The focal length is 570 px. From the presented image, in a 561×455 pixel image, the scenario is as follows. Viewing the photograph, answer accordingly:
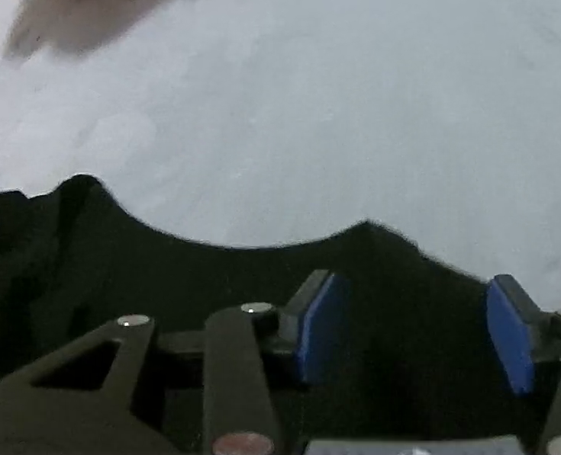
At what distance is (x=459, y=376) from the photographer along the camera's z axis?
0.141 m

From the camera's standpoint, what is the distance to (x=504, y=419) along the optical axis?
130mm

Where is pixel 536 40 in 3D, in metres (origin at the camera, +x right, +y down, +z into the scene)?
(0.105, -0.078, 0.210)

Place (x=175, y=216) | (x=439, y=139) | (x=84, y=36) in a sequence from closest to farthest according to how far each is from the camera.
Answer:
(x=439, y=139)
(x=175, y=216)
(x=84, y=36)

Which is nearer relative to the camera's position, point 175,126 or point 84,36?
point 175,126

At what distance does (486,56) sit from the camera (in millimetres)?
218

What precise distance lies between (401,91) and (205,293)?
4.49 inches

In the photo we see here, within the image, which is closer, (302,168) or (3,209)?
(302,168)

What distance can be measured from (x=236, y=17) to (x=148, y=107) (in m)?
0.075

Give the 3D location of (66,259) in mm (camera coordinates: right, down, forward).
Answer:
(-102, 17, 256)

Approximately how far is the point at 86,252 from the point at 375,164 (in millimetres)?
138

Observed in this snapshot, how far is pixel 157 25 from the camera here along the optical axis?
361mm

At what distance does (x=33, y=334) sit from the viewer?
0.224 m

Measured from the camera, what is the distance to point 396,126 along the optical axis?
0.218 meters

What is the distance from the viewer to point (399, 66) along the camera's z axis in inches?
9.30

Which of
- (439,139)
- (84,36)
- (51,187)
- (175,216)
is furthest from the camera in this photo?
(84,36)

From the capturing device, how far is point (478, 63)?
217 mm

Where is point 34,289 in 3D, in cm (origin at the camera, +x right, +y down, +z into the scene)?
(-11.6, 3.2, 24.9)

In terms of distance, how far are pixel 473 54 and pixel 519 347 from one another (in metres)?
0.166

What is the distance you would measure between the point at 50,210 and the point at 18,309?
58 millimetres

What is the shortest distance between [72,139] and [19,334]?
0.444ft

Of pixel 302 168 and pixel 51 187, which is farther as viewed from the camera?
pixel 51 187

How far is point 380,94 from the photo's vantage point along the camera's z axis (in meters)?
0.232
